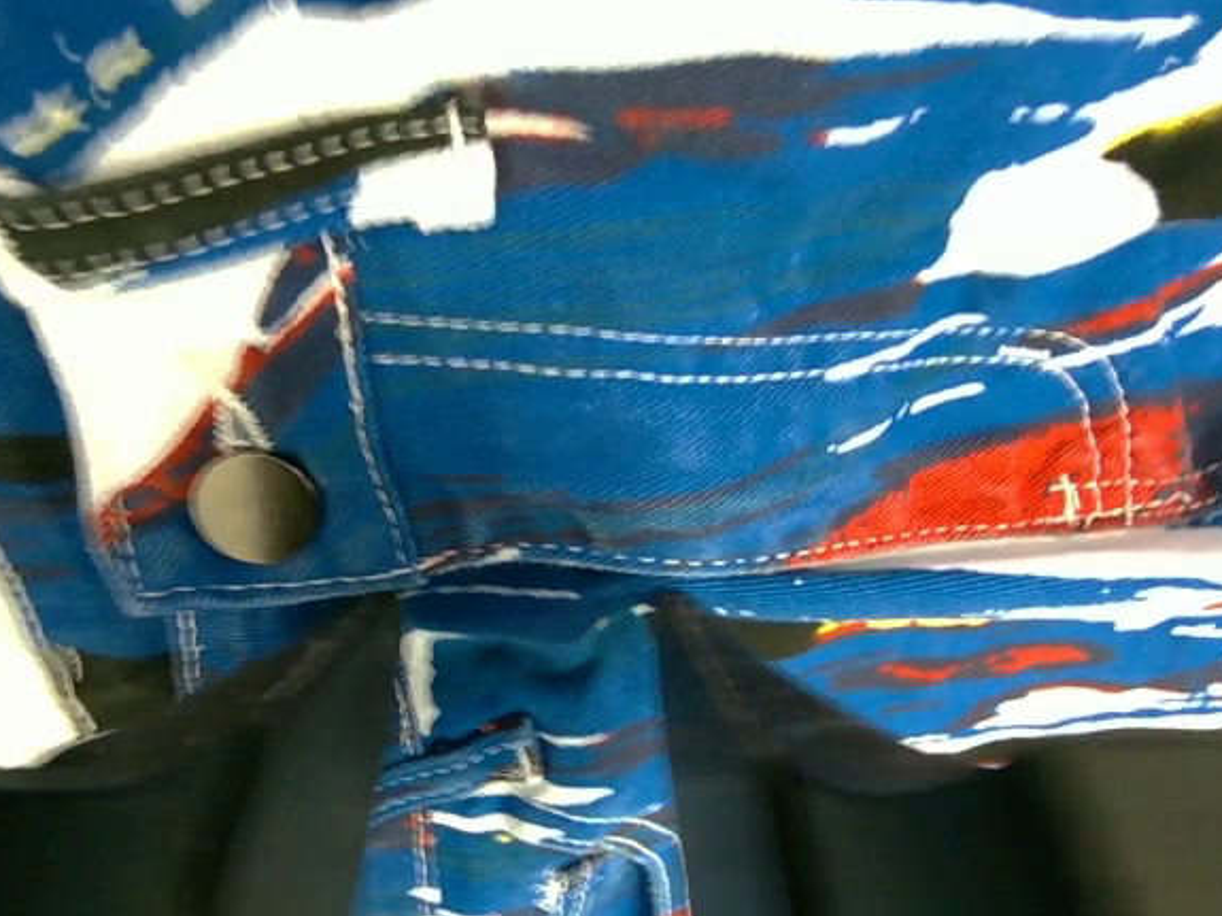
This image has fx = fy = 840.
Depth reading at the snap button at column 251, row 506? about 12.7 cm
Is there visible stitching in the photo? Yes, there is visible stitching.
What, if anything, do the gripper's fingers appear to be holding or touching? Patterned blue denim fabric
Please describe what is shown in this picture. The picture shows a close-up of blue denim clothing with white, red, black and yellow patterning, pale stitching and a round metal button, with two dark gripper fingers at the lower edge.
